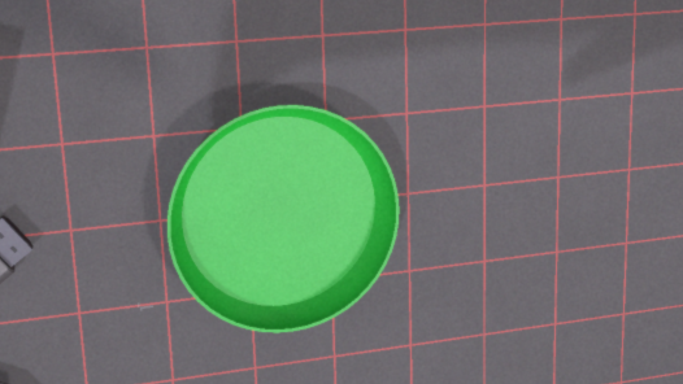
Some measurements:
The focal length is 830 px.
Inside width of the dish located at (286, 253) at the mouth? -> About 8 centimetres
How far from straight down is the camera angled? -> About 23°
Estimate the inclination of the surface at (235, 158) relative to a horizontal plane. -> About 0°
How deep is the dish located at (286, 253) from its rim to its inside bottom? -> About 1 centimetre
